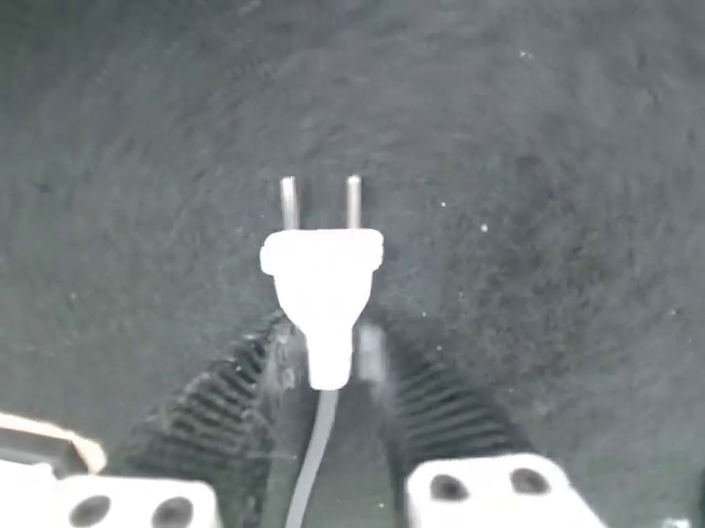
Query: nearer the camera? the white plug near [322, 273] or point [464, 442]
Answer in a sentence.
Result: It's point [464, 442].
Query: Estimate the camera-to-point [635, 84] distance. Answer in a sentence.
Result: It's roughly 10.5 cm from the lens.
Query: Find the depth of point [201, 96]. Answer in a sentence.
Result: I'd say 10.1 cm.
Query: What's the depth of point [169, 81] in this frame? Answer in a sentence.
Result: I'd estimate 10.0 cm.
